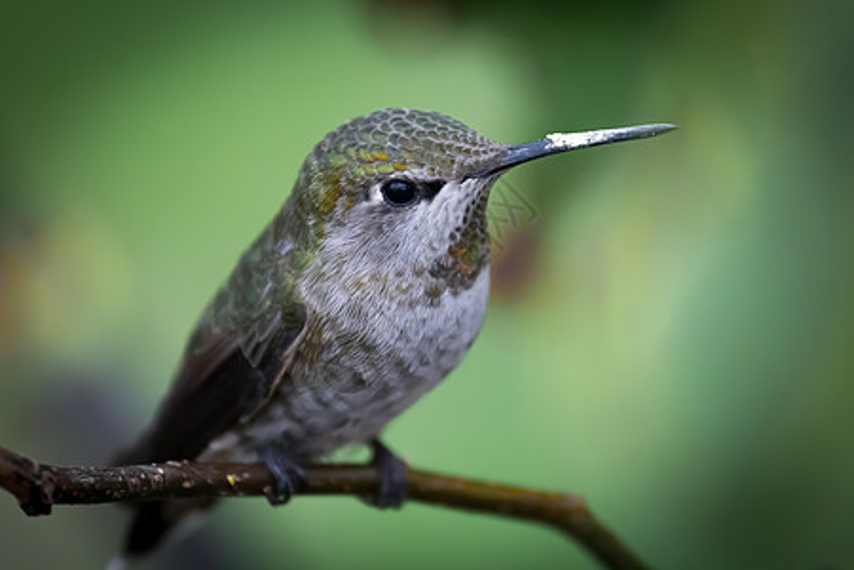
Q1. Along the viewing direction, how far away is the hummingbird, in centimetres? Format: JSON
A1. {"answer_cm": 14.9}

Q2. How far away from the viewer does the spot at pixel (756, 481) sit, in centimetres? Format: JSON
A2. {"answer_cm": 18.7}

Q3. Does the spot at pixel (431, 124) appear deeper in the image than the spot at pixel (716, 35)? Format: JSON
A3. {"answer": false}

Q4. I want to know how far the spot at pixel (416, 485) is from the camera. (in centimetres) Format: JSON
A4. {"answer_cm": 15.3}

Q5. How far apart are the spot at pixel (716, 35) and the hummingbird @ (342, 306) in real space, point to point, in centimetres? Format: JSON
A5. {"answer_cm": 7.1}

